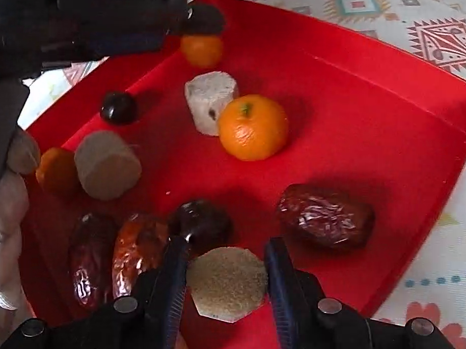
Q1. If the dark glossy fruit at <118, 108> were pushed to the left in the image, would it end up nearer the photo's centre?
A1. No

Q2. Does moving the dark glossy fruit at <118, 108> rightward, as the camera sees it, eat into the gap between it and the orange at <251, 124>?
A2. Yes

